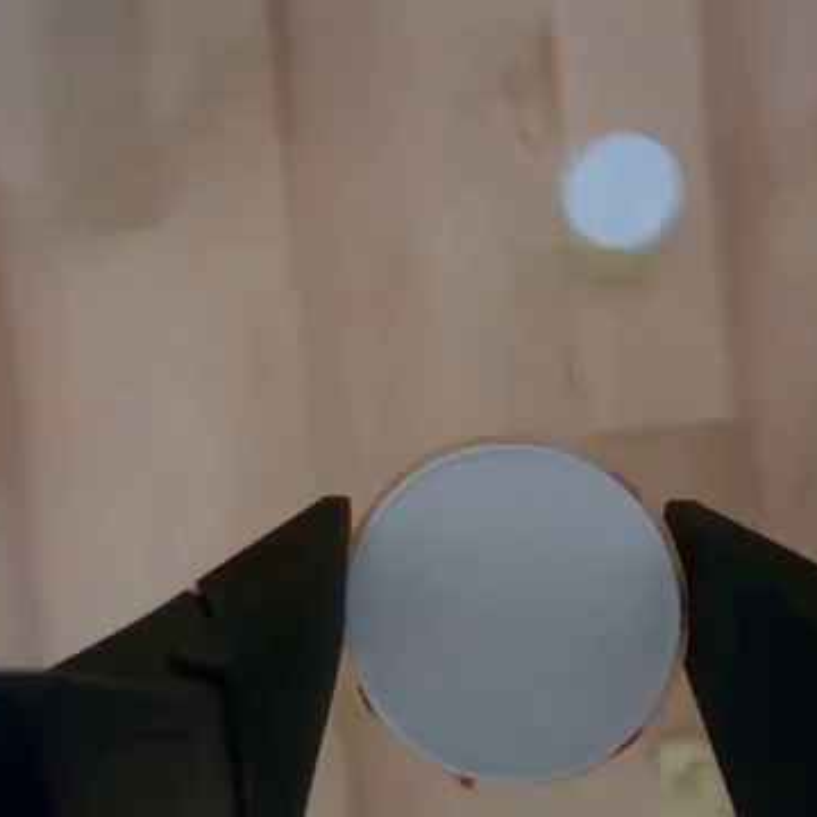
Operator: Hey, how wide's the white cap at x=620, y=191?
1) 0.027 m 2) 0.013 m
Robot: 1
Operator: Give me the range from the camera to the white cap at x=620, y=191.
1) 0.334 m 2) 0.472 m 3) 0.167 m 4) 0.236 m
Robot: 3
